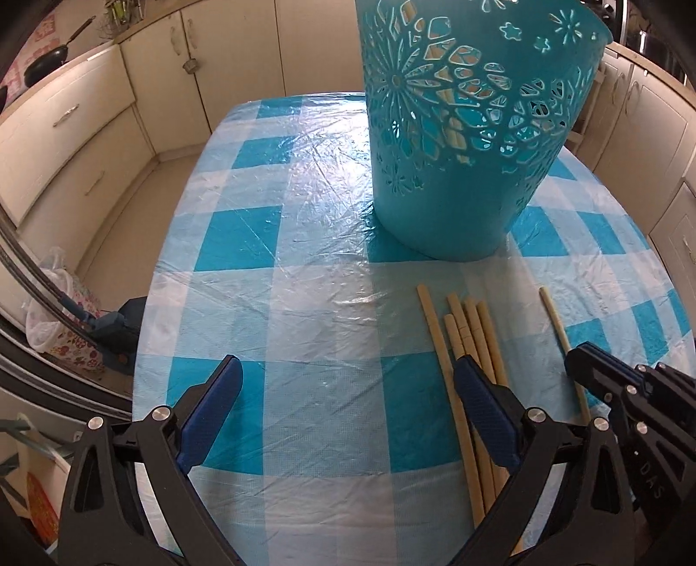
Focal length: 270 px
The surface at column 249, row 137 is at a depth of 242 mm.
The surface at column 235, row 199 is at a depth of 188 mm.
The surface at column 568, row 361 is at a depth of 108 mm.
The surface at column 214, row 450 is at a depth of 96 mm.
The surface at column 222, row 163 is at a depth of 218 mm.
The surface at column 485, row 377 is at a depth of 89 mm.
